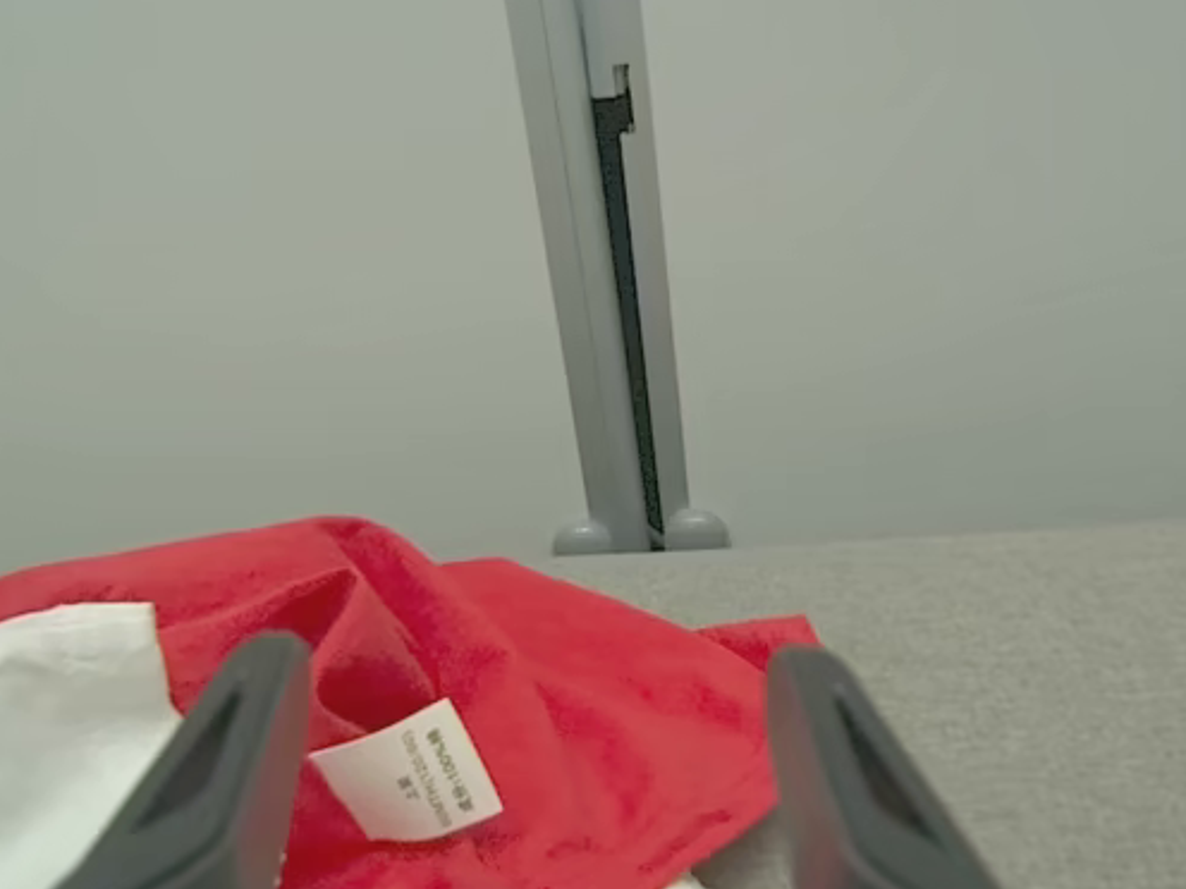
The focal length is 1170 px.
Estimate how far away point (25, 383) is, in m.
0.76
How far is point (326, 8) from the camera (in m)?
0.61
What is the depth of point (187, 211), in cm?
68.0
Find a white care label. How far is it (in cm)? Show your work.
Location: (414, 782)
Edge pixels: (347, 807), (476, 755)
Size in pixels = sqrt((476 - 347)^2 + (807 - 755)^2) = 139 px
True size: about 2.7 cm
Depth = focal length * true size / size in pixels = 1170 * 2.7 / 139 = 22.7 cm
